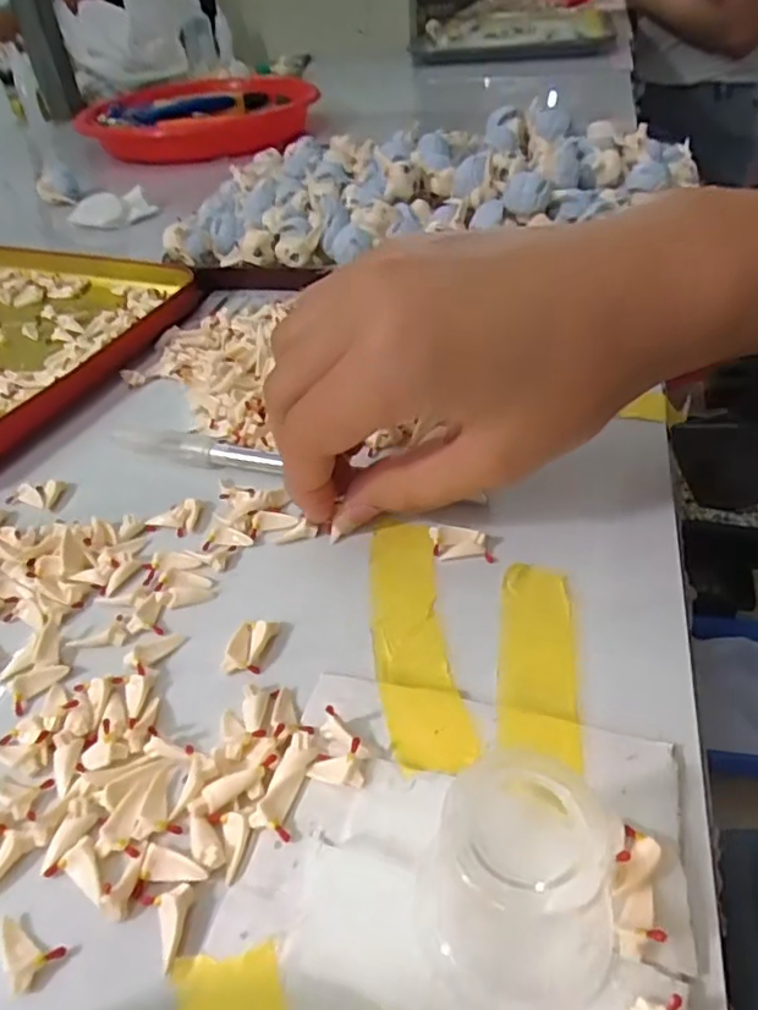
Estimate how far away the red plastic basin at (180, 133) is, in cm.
65.2
